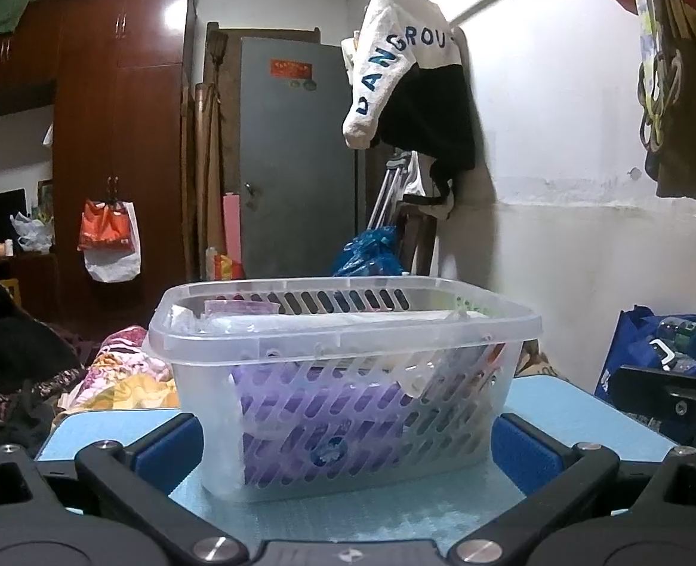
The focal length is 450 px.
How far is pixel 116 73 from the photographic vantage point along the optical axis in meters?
2.05

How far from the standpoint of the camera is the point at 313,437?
282 mm

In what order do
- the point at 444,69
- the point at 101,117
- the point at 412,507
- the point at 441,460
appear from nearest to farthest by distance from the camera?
1. the point at 412,507
2. the point at 441,460
3. the point at 444,69
4. the point at 101,117

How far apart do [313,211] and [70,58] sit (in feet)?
5.98

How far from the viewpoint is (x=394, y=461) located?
308 mm

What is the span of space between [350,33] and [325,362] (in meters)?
3.06

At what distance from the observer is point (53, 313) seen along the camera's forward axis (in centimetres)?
218.2

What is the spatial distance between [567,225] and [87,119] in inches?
93.60

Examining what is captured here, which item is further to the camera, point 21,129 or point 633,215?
point 21,129

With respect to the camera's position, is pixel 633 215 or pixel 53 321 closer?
pixel 633 215

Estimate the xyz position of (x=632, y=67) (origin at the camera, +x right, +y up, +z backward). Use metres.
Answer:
(0.640, 0.504, -0.772)

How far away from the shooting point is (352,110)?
1.34 meters

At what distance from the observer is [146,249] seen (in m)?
2.28

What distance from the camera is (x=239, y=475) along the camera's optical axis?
0.27 meters

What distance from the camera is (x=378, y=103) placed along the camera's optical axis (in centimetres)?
125.9

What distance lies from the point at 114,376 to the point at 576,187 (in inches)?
49.96

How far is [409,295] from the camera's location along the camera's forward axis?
1.525ft

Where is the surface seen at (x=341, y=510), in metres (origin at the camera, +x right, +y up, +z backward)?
(-0.005, -0.157, -0.279)

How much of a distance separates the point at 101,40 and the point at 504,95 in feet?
7.09

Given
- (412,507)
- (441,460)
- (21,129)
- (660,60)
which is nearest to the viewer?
(412,507)

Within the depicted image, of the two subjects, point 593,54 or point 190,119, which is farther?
point 190,119

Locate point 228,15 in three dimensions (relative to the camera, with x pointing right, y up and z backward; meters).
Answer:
(-0.823, 1.877, -2.626)

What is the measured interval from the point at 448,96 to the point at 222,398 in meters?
1.42
